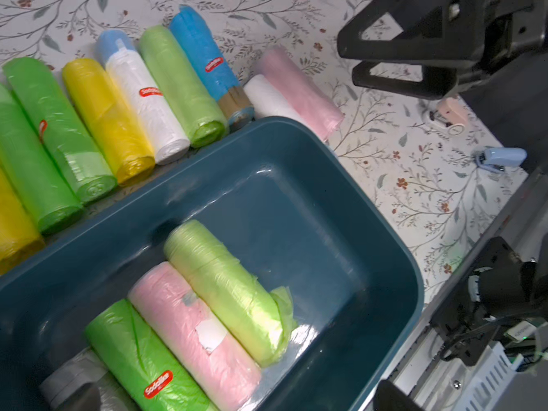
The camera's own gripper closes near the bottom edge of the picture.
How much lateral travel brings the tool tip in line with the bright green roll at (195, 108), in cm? For the bright green roll at (195, 108): 4.3 cm to the left.
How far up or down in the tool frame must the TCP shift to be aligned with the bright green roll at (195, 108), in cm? In the tool frame, the vertical correction needed to align with the bright green roll at (195, 108) is 7.0 cm up.
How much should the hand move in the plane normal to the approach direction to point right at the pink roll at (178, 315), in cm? The in-plane displacement from the gripper axis to the pink roll at (178, 315) amounts to 4.6 cm to the left and 7.1 cm down.
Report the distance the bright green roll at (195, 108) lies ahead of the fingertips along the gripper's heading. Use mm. Approximately 272 mm.
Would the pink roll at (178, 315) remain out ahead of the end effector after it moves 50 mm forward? Yes.
